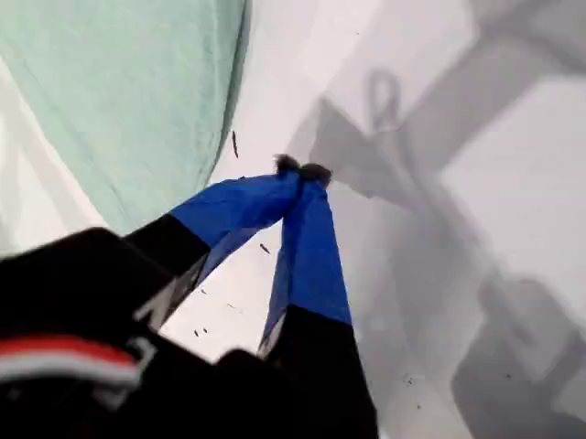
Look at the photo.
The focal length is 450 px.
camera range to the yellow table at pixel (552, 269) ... Not in frame.
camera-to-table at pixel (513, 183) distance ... 120 mm.
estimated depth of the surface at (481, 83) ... 117 mm.
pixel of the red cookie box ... No red cookie box visible.
